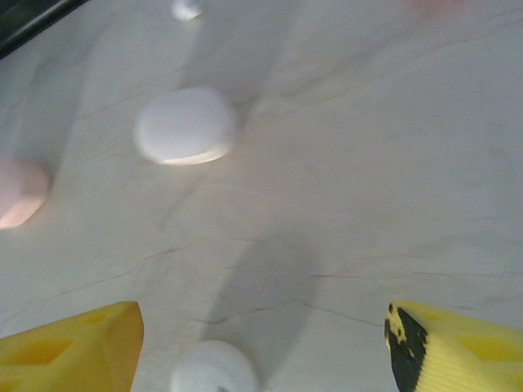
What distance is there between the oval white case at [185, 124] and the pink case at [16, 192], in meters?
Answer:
0.140 m
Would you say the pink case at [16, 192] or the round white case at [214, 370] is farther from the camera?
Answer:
the pink case
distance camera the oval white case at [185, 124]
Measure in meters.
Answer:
0.180 m
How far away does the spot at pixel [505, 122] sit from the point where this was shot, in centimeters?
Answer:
15.4 cm
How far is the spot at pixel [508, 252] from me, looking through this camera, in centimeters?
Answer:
15.0 cm
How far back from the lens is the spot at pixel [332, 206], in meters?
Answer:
0.177 m
